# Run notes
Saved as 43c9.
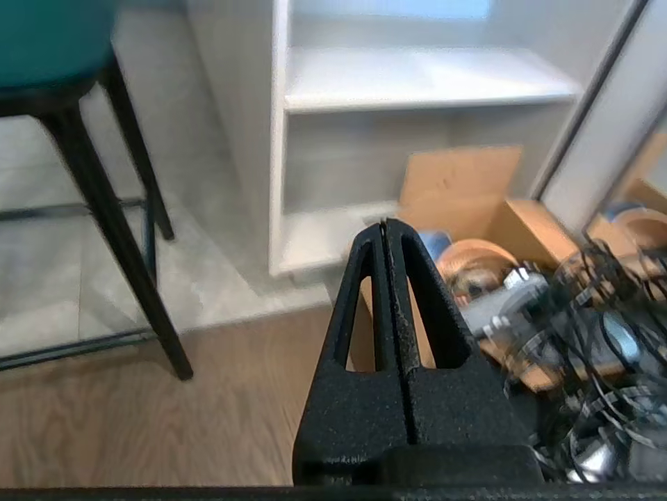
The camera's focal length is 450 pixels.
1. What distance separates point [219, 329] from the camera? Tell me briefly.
I'd estimate 90.9 cm.
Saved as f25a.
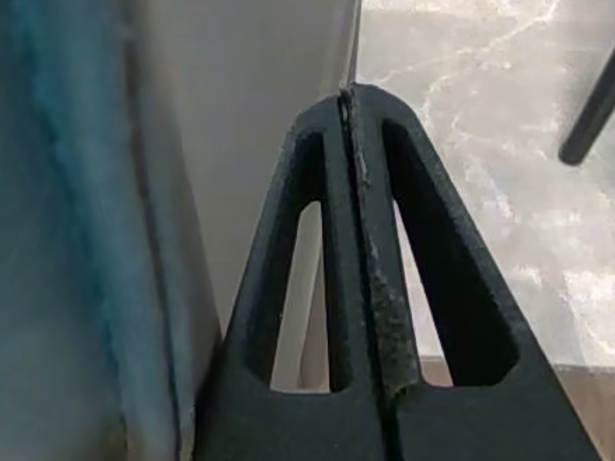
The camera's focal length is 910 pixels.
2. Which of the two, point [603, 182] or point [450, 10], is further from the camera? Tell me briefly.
Probably point [450, 10].
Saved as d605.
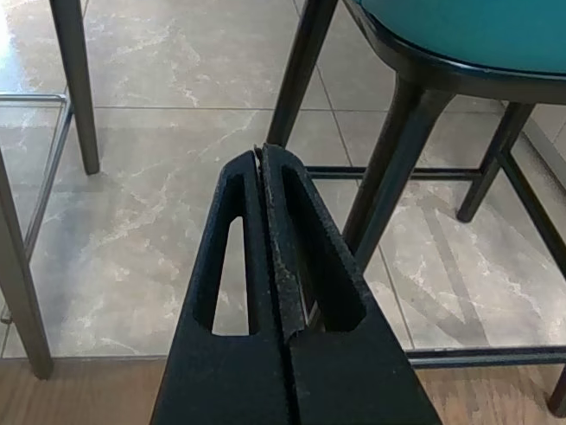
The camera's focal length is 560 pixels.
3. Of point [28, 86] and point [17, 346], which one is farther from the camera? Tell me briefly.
Point [28, 86] is farther.
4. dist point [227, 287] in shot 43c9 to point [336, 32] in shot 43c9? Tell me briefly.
roughly 56.7 cm
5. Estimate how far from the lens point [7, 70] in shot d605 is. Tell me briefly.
That's 124.6 cm.
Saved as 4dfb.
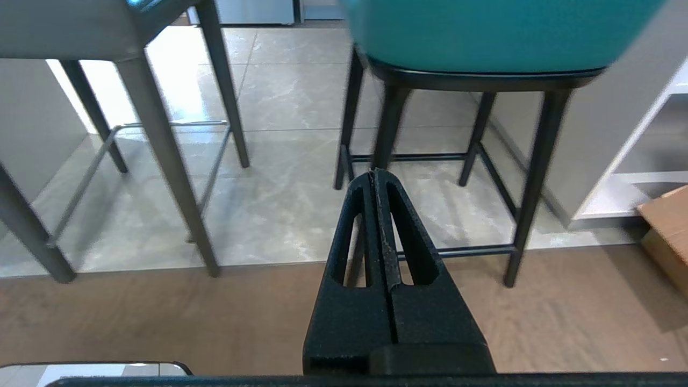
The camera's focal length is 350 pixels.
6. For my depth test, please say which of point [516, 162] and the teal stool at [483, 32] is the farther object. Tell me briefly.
Point [516, 162] is the more distant one.
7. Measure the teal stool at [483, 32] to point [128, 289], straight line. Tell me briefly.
Approximately 91.4 cm.
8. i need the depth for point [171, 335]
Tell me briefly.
I'd estimate 75.4 cm.
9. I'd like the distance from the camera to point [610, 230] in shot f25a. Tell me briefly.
About 99.2 cm.
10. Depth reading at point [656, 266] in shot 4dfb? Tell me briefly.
Point [656, 266] in shot 4dfb sits about 91.7 cm away.
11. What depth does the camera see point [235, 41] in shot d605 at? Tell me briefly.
146.6 cm from the camera.
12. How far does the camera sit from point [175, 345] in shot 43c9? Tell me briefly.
Point [175, 345] in shot 43c9 sits about 76.2 cm away.
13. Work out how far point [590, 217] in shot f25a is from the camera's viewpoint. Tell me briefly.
I'd say 100.2 cm.
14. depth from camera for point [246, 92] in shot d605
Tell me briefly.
Close to 131.2 cm.
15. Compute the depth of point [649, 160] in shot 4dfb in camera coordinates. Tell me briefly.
I'd estimate 104.5 cm.
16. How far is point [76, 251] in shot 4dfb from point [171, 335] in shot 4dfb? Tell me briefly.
My estimate is 39.2 cm.
